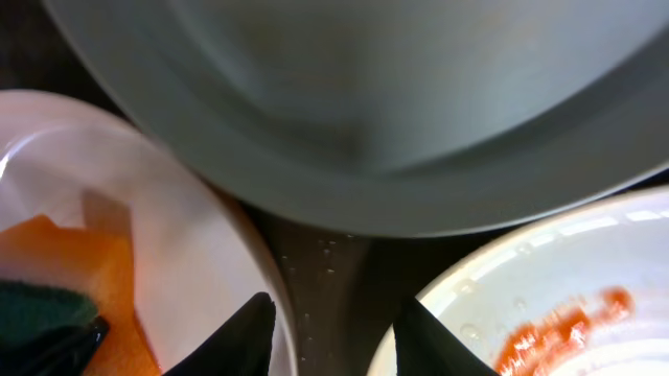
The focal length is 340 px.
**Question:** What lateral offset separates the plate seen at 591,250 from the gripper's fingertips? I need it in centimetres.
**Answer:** Right 7.6 cm

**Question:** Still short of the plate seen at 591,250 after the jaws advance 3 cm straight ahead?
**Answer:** No

